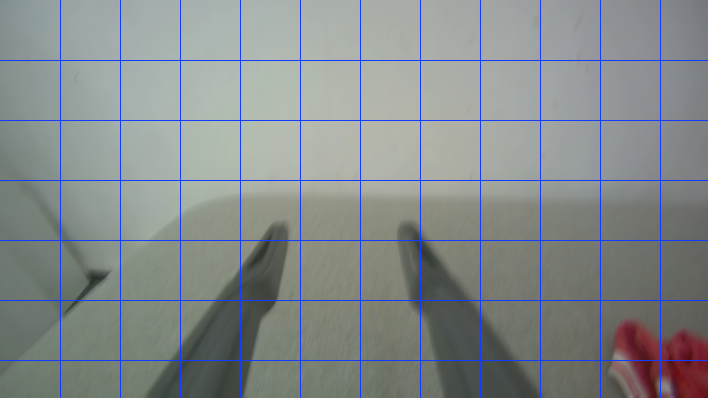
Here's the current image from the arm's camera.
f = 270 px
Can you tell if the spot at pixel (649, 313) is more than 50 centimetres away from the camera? no
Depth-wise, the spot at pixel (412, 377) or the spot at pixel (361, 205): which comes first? the spot at pixel (412, 377)
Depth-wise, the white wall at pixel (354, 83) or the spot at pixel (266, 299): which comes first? the spot at pixel (266, 299)
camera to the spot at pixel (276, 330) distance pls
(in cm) about 22.5 centimetres
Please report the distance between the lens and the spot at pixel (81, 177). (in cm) about 67.3 centimetres
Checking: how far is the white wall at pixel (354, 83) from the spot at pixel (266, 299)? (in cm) about 46.5 centimetres
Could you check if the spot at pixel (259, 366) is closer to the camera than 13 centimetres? no
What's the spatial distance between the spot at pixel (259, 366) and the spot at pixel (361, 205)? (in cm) about 26.1 centimetres
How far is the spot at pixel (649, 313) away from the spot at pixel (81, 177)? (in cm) about 106.1 centimetres
